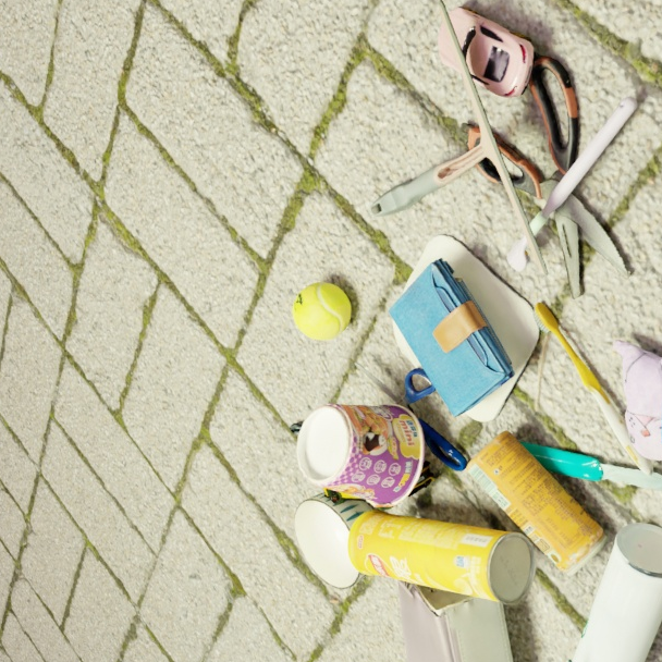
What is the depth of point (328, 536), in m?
1.173
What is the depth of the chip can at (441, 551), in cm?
103.4
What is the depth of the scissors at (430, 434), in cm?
108.1
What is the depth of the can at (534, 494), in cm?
97.5
